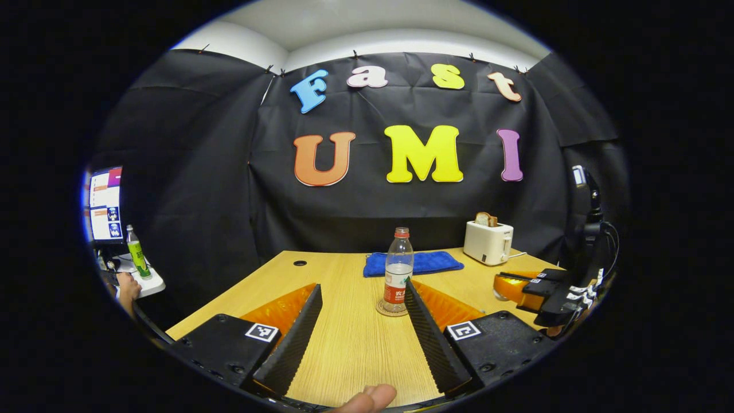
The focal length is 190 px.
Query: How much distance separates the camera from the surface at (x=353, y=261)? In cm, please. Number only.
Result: 67.5
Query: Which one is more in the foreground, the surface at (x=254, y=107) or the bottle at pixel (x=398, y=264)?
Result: bottle at pixel (x=398, y=264)
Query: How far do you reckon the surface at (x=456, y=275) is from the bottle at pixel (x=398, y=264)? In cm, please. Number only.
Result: 29.0
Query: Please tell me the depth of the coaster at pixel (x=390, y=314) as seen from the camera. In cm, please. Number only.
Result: 33.5
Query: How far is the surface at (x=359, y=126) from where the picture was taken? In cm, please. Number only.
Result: 75.3
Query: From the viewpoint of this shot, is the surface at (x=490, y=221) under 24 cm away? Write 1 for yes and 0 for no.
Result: 0
